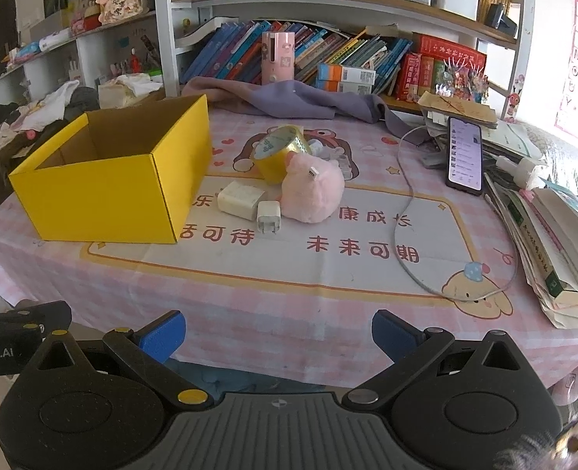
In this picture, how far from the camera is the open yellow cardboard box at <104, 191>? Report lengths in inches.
~10.2in.
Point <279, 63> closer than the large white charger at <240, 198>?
No.
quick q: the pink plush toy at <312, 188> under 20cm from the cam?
No.
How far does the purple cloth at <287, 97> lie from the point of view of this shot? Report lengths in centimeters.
~59.3cm.
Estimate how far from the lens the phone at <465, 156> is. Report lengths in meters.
~0.444m.
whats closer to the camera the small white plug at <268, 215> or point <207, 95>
The small white plug at <268, 215>.
